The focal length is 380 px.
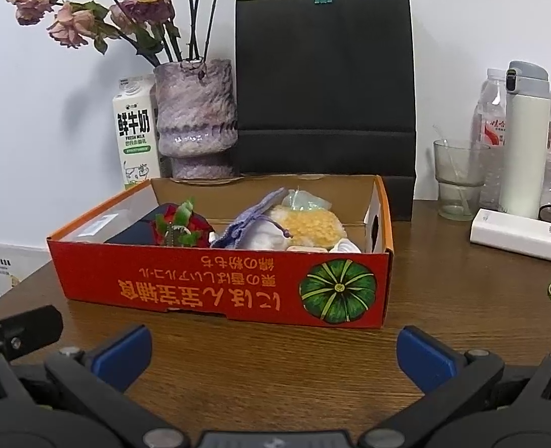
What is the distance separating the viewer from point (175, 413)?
0.721 ft

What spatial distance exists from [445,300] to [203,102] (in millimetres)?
422

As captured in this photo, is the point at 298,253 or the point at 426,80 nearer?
the point at 298,253

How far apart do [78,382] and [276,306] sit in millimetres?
238

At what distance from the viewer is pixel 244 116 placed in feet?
1.745

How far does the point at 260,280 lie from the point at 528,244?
326mm

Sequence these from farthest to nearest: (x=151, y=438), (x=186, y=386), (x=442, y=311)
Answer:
1. (x=442, y=311)
2. (x=186, y=386)
3. (x=151, y=438)

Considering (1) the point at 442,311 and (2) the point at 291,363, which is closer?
(2) the point at 291,363

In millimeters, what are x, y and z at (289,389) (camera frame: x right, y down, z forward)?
(9, 112, 238)

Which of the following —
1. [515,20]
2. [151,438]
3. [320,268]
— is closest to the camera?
[151,438]

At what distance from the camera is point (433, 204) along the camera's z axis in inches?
22.67

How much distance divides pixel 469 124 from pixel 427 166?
0.104 m

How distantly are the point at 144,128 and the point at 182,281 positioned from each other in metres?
0.379

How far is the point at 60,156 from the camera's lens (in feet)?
2.563

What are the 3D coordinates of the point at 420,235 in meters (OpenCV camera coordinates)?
(0.189, 0.014, 0.467)

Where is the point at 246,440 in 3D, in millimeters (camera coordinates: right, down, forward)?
(-5, 35, 54)

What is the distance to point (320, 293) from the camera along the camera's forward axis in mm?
286

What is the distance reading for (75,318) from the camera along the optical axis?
326mm

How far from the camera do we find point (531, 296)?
0.308 m

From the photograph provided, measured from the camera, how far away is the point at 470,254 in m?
0.405

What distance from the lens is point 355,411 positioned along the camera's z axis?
0.707 feet

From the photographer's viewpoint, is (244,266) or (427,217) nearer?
(244,266)

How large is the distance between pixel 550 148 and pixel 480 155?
0.163 metres
